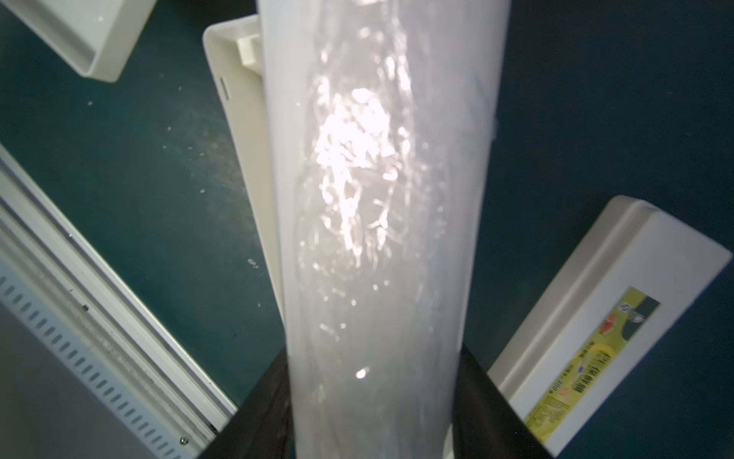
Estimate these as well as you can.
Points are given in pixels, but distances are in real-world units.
1. What's the distance between the point at x=642, y=155 and the point at x=169, y=379? Round it. Don't use digits.
fifty-one centimetres
2. If I'm looking through this camera, how far away is the point at x=132, y=393? Round it. Don't use digits.
twenty-nine centimetres
3. Which of the point at x=543, y=158 or the point at x=94, y=321 is the shorter distance from the camera?
the point at x=543, y=158
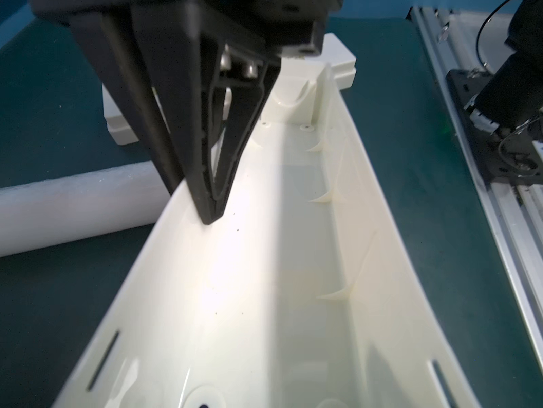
4. What's the distance between the point at x=128, y=56 and the point at x=514, y=59? Round it. Don't use digits.
thirty-seven centimetres
5. If I'm looking through this camera, how far away is the point at x=503, y=128? Round it. Don't use digits.
twenty-eight centimetres
6. Which of the point at x=514, y=59 or the point at x=128, y=56 is the shorter distance from the camera?
the point at x=128, y=56
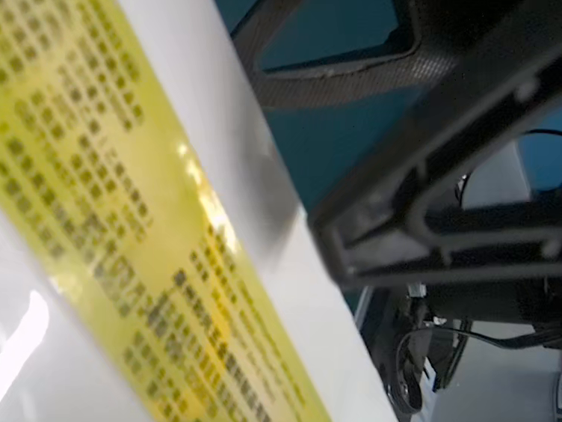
7. What's the distance between the point at x=368, y=82 and the point at x=311, y=78? Round it. Don't use digits.
two centimetres
8. If I'm looking through this camera, how far away is the point at x=468, y=421? Round it. Don't use digits.
forty-seven centimetres
9. Which of the point at x=368, y=82 or the point at x=411, y=388 is the shorter distance from the camera?
the point at x=368, y=82
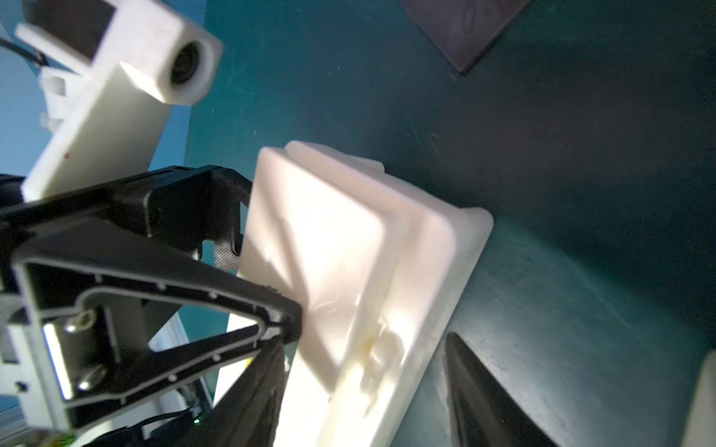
10. What's the distance between the point at x=435, y=122 and the point at x=521, y=60? Round it. Don't use digits.
five centimetres
11. If I'm looking through this camera, how far away is the point at x=521, y=60? Round it. Don't use digits.
twelve centimetres
12. Which of the point at x=611, y=271 or the point at x=387, y=71 is the shorter distance from the camera?
the point at x=611, y=271
